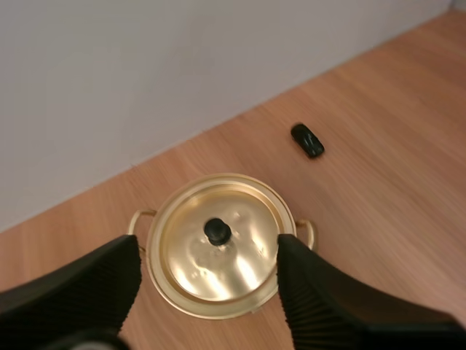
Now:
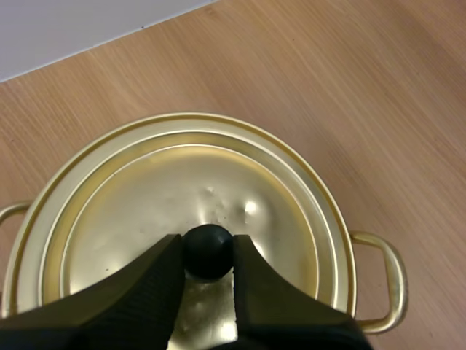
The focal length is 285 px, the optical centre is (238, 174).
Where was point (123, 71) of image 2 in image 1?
[192, 154]
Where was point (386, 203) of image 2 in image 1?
[351, 220]
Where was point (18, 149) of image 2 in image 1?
[139, 197]
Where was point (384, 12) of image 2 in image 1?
[354, 102]
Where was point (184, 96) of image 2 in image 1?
[224, 165]
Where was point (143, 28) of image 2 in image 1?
[203, 131]
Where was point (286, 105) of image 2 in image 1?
[284, 165]
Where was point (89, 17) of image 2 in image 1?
[176, 129]
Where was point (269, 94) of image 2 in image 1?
[274, 159]
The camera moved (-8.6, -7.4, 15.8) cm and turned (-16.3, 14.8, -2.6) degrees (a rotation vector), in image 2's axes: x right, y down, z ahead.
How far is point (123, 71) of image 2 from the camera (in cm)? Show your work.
Same point in image 1: (192, 154)
Lens distortion: small
Corrected for the turn = (192, 154) rotated by (16.3, -14.8, 2.6) degrees = (108, 58)
Disparity in x = 108 − 123 = -15 px
Pixels from centre = 108 − 238 = -130 px
Depth = (focal length × move right − pixels from centre × move ahead) / disparity = (285 × (-8.6) − (-130) × 15.8) / (-15) = (-2451 − (-2054)) / (-15) = -397 / (-15) = 26.5 cm
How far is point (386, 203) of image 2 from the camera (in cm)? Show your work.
Same point in image 1: (351, 220)
Lens distortion: small
Corrected for the turn = (351, 220) rotated by (16.3, -14.8, 2.6) degrees = (271, 141)
Disparity in x = 271 − 386 = -115 px
Pixels from centre = 271 − 238 = 33 px
Depth = (focal length × move right − pixels from centre × move ahead) / disparity = (285 × (-8.6) − 33 × 15.8) / (-115) = (-2451 − 521.4) / (-115) = -2972.4 / (-115) = 25.8 cm
